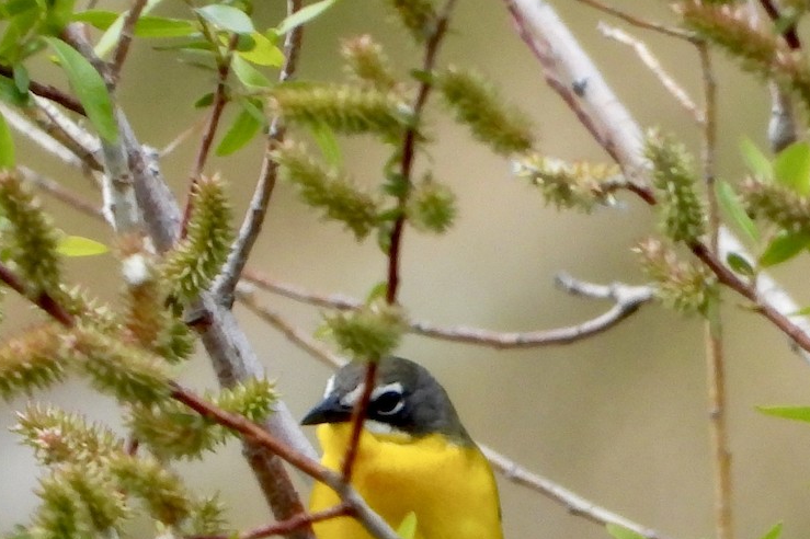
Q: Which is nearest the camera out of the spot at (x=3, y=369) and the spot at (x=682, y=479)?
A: spot at (x=3, y=369)
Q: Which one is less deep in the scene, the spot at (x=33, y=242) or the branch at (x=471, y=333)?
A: spot at (x=33, y=242)
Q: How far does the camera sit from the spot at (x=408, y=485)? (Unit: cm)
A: 66.6
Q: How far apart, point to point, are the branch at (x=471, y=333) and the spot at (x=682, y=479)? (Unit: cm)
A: 34.3
